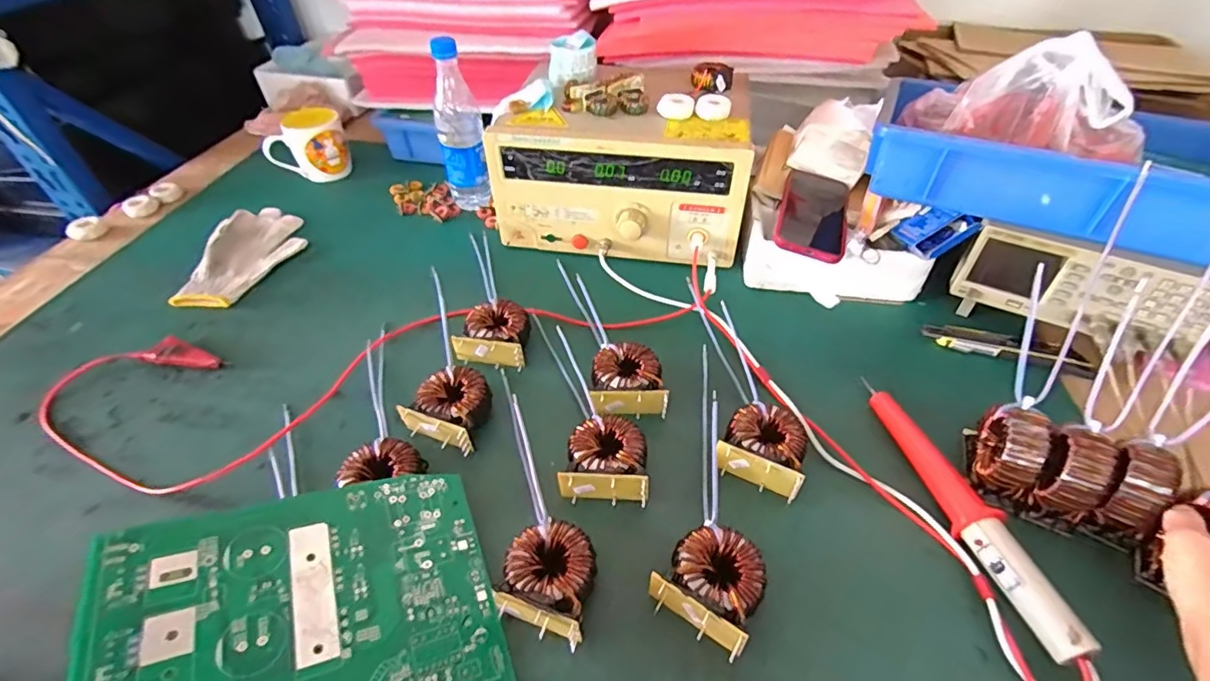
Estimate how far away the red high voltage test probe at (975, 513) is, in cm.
44.8
